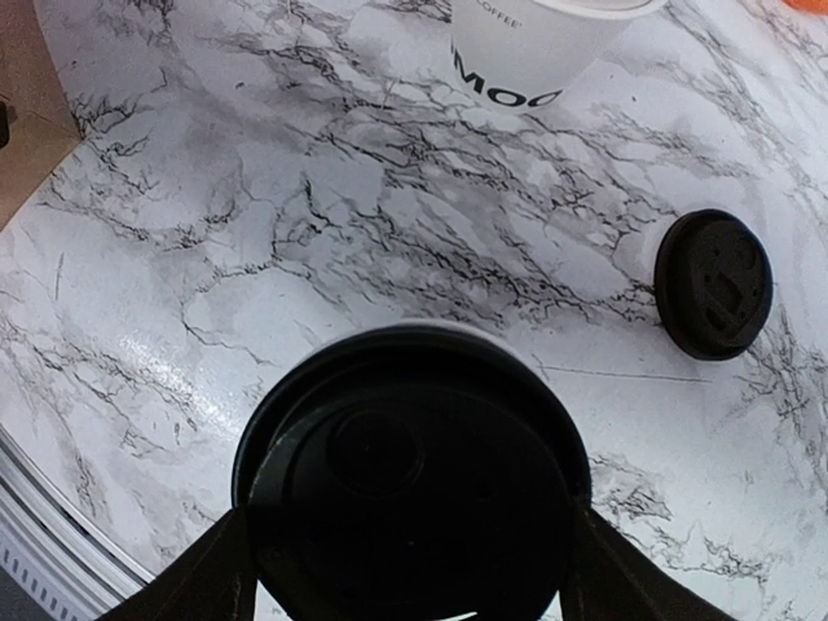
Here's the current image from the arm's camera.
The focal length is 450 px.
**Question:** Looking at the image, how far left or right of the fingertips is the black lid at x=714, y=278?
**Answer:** Right by 16.9 centimeters

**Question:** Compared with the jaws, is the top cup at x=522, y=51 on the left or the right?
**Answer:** Right

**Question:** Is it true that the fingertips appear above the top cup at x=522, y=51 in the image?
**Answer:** No

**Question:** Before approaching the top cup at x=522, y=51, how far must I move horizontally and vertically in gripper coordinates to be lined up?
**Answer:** Right by 4.6 centimeters and up by 11.1 centimeters

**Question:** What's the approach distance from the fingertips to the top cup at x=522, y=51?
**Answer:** 11.8 centimeters

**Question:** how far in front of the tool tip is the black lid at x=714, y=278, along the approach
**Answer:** 12.7 centimeters

